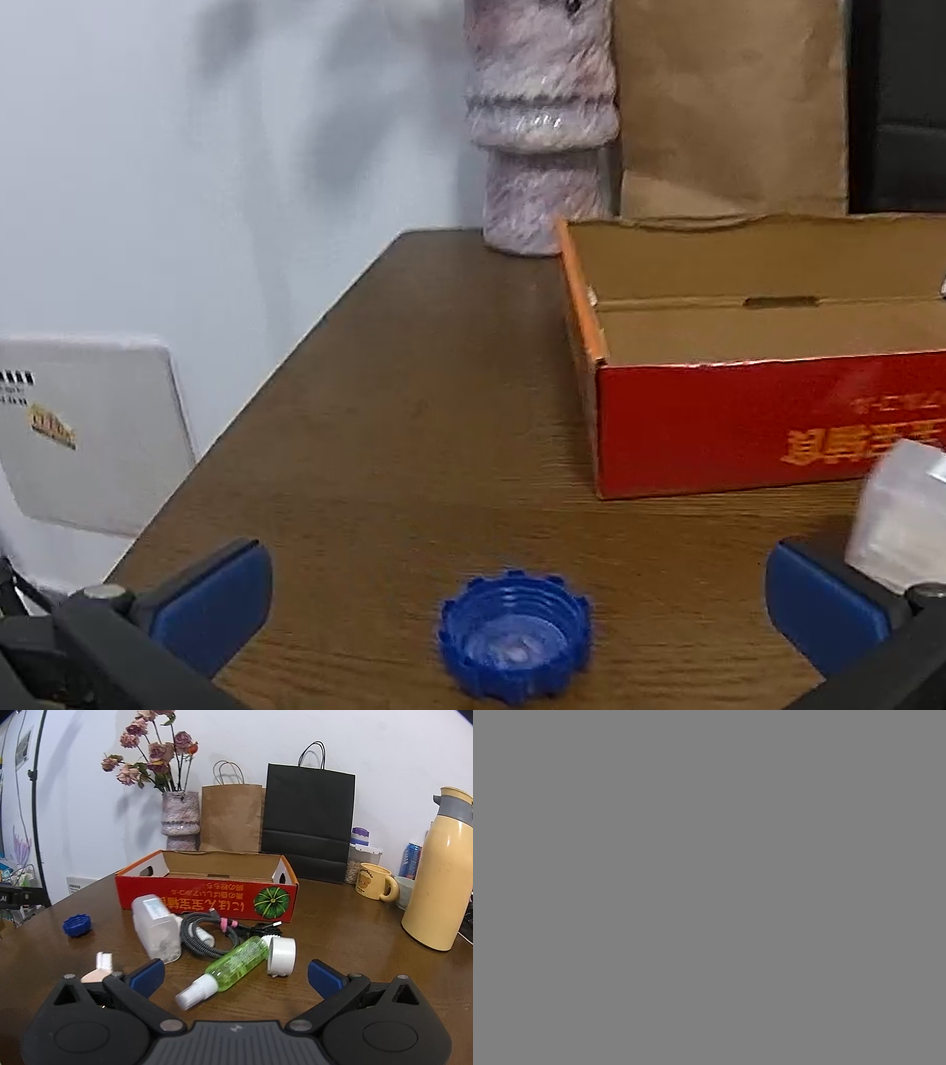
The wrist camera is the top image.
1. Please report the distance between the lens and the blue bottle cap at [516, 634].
roughly 27.3 cm
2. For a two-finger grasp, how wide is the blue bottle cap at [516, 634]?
roughly 5.4 cm
